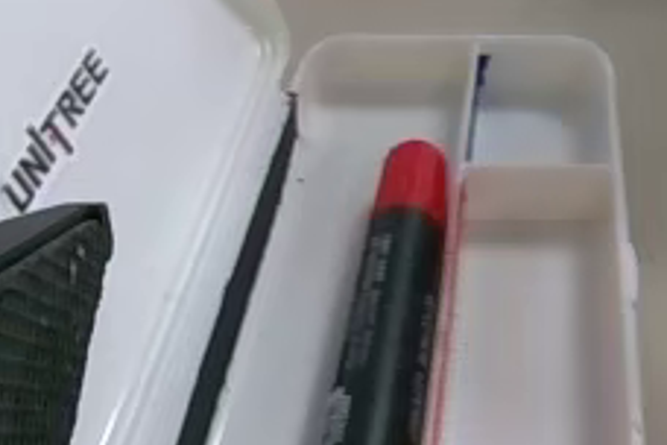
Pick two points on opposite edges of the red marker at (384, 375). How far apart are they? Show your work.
Actual size ≈ 1.6 cm
Endpoints: (339, 368), (426, 383)
Apparent size = √((426 - 339)² + (383 - 368)²) = 88 px
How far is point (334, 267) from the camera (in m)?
0.248
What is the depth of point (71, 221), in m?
0.098
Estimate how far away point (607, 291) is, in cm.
23.8
